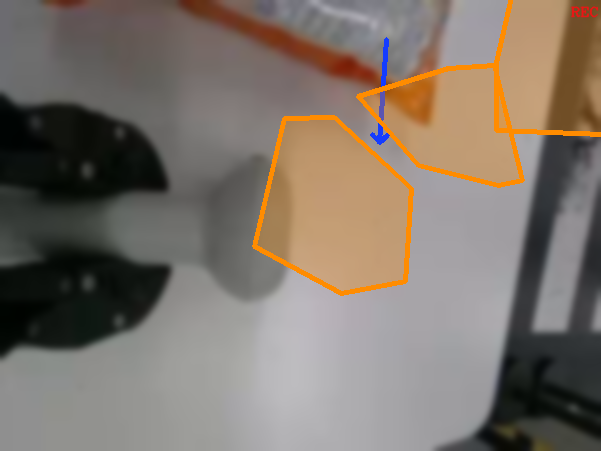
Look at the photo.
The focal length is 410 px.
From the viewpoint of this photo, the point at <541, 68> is 41.5cm away.
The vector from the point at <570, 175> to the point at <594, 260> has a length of 64.8cm.
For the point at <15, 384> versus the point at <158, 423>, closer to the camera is the point at <15, 384>.
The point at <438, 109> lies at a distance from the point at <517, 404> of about 213.0cm.
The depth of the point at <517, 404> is 198.4cm.
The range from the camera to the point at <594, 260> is 237.4cm.
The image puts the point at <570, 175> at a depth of 206.9cm.
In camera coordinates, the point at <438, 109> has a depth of 33.9cm.
